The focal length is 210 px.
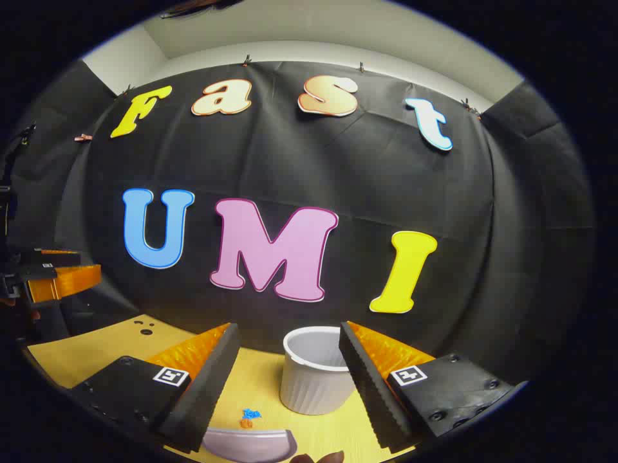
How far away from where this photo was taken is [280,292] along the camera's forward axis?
1.669 feet

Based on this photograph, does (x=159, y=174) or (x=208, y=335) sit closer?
(x=208, y=335)

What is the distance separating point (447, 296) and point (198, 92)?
1094mm

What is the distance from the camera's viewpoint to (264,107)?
463mm

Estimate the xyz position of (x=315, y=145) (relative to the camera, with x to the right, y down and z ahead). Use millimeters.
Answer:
(21, -240, 468)

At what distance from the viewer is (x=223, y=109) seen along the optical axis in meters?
0.47

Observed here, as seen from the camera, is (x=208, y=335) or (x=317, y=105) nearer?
(x=208, y=335)

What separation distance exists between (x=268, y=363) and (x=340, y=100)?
33.81 inches

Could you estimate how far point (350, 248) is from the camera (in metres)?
0.49

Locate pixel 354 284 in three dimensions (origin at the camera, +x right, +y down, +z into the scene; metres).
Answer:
(0.119, 0.153, 0.505)

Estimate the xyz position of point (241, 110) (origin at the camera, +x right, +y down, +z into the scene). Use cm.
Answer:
(-17.9, -38.9, 46.4)

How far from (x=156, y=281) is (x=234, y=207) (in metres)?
0.40

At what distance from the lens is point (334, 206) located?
485 mm

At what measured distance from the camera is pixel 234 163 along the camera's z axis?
0.48 meters

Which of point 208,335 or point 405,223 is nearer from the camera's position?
point 208,335

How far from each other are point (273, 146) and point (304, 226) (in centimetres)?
24.0

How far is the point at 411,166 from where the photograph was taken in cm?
46.6

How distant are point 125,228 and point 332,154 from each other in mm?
683

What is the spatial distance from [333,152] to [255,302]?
1.596 ft

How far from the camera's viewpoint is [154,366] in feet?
0.17

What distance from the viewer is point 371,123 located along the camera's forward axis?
456 mm
